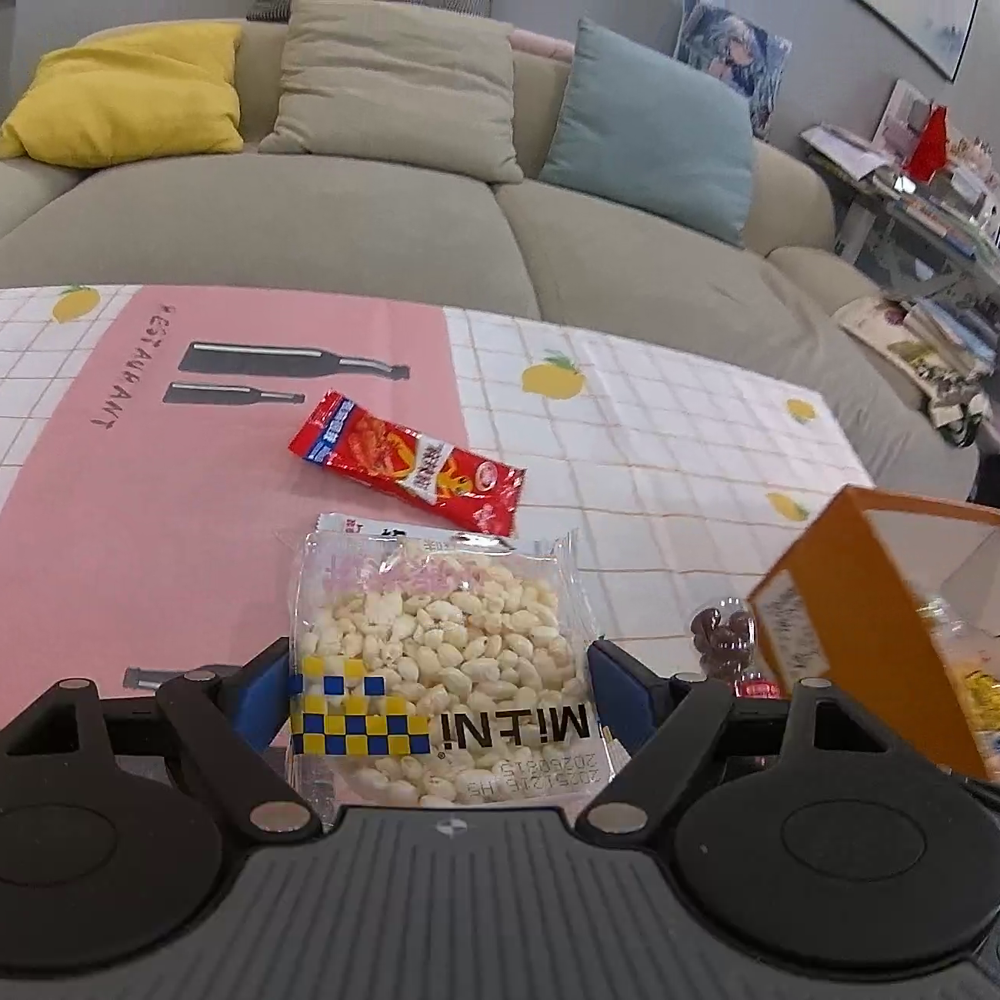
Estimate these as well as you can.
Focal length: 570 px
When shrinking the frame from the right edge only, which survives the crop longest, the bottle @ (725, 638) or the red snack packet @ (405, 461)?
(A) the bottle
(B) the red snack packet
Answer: (B) the red snack packet
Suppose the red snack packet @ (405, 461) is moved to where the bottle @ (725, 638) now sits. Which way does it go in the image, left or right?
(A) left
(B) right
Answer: (B) right
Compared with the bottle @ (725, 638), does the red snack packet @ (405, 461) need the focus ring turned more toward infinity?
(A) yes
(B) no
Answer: (A) yes
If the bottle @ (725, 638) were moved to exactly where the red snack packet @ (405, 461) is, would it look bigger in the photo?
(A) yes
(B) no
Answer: (B) no
